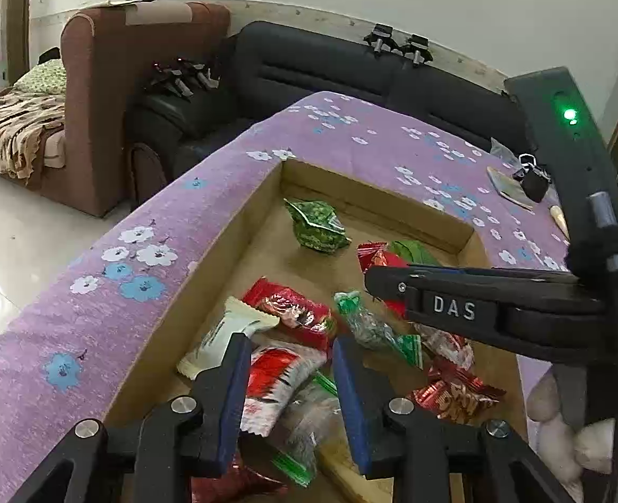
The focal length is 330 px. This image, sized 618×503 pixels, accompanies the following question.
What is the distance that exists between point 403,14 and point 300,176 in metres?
1.568

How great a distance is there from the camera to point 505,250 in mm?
349

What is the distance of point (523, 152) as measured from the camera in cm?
131.0

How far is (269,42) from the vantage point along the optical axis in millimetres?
1333

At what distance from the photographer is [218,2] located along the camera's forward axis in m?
1.415

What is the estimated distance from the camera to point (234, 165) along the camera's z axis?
323mm

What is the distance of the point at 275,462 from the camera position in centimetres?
12.0

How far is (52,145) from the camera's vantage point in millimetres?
1005

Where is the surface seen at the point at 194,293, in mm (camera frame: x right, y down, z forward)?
(-62, 23, 170)

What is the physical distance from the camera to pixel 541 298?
7.4cm

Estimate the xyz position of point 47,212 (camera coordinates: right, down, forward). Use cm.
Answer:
(-125.2, -19.6, 120.1)

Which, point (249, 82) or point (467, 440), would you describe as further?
point (249, 82)

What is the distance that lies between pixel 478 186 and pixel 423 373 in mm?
409

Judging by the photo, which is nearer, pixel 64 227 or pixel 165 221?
pixel 165 221

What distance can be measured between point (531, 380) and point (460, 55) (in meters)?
1.680

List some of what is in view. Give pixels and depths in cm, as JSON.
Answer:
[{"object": "brown armchair", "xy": [120, 93], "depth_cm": 97.9}, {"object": "shallow cardboard box", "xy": [370, 199], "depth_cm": 29.9}, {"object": "black sofa", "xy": [348, 65], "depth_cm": 131.7}, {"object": "white-and-red packet", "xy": [273, 380], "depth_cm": 14.3}]

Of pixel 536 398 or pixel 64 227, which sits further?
pixel 64 227

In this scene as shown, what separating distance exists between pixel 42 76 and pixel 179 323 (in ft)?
7.918
